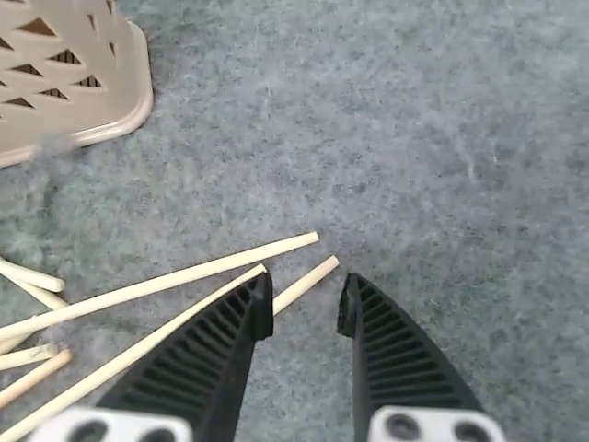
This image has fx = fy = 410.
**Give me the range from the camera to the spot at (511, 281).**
~15.8 cm

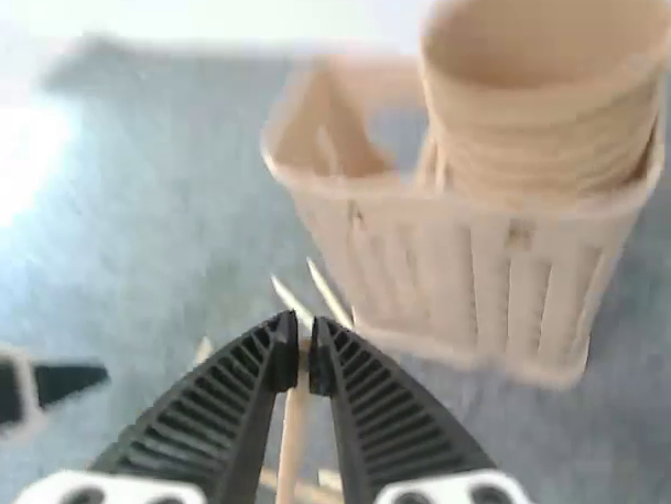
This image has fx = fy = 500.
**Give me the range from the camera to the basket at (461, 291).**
~24.3 cm

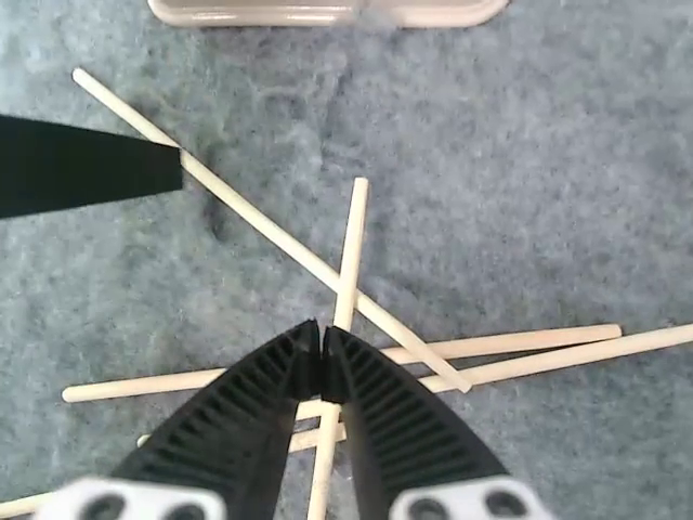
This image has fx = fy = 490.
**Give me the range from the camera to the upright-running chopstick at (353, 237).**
~16.9 cm

